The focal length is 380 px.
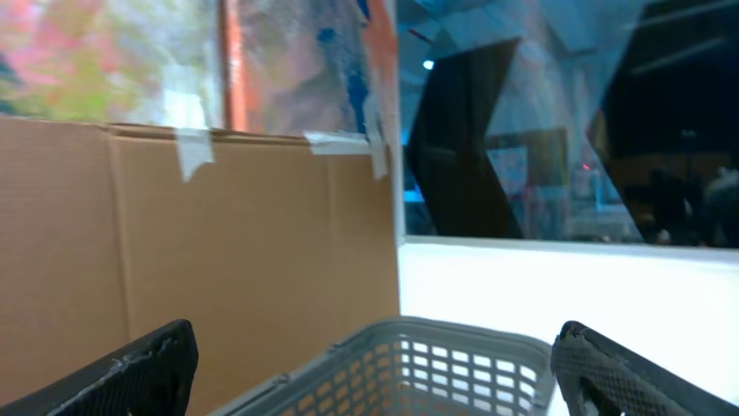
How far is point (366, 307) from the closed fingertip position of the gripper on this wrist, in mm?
734

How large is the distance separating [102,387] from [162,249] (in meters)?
0.48

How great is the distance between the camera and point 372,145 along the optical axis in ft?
2.75

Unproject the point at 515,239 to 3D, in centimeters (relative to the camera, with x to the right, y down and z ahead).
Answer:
(29.5, 6.5, 77.1)

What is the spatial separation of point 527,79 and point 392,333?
0.55 meters

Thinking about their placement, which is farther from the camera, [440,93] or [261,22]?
[440,93]

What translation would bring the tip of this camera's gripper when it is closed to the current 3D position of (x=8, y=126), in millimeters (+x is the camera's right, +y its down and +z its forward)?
(-368, -117, 282)

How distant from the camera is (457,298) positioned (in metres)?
0.83

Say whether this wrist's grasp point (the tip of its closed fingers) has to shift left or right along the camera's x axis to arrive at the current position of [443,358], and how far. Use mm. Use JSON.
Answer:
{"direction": "right", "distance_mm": 115}

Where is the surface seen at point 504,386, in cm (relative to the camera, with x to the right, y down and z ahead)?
(19.1, 25.8, 54.0)

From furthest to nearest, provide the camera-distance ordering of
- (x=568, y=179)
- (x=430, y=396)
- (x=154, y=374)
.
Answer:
(x=568, y=179)
(x=430, y=396)
(x=154, y=374)

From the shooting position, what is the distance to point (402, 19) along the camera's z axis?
89.9cm

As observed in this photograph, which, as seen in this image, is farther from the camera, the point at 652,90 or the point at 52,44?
the point at 652,90

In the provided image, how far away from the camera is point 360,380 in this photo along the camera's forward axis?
572mm

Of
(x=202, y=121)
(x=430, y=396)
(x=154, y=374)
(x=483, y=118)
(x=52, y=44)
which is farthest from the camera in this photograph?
(x=483, y=118)

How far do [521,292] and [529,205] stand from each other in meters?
0.18

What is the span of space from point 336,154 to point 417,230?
289 mm

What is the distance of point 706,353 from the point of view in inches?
23.03

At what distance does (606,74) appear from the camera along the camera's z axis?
658mm

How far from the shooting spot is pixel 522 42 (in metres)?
0.74

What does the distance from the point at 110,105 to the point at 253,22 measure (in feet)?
0.89

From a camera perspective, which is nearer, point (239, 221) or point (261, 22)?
point (239, 221)

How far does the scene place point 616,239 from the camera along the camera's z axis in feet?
2.19

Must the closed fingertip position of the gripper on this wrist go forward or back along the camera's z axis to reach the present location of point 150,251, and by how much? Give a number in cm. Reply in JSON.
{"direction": "forward", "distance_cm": 38.4}

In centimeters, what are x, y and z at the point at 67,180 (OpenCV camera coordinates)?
(-33.9, -3.0, 41.3)

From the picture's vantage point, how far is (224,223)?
0.56 m

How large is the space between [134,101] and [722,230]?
877 mm
